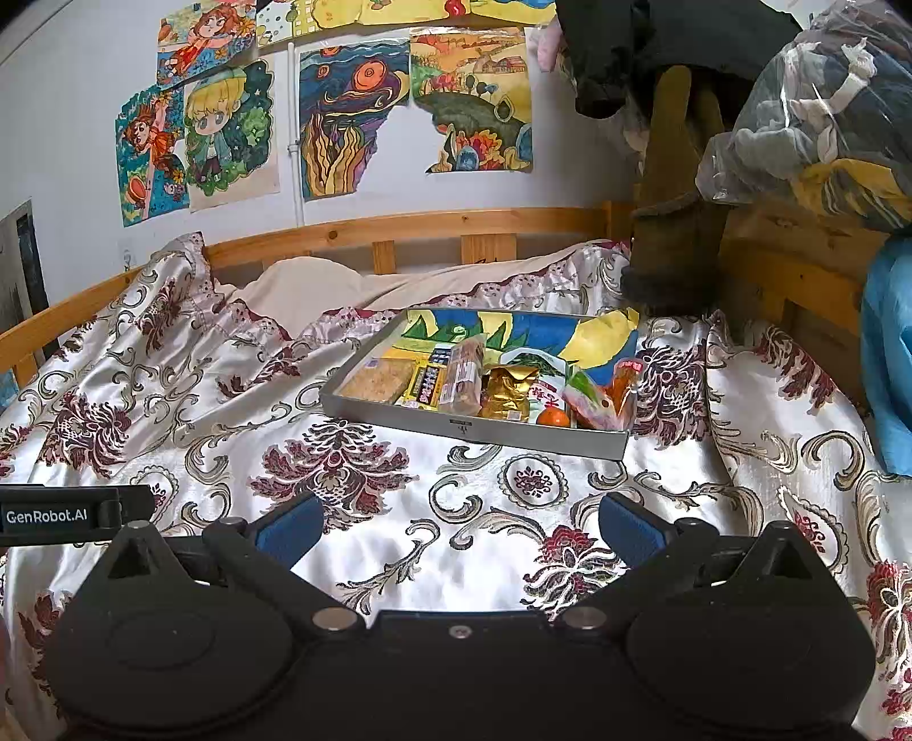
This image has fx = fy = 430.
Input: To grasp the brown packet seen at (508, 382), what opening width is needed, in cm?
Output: 4.7 centimeters
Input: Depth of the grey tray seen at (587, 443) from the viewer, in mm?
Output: 397 millimeters
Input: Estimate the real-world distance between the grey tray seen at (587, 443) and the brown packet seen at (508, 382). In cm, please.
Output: 11.9 centimeters
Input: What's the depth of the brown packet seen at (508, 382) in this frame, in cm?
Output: 47.3 centimeters
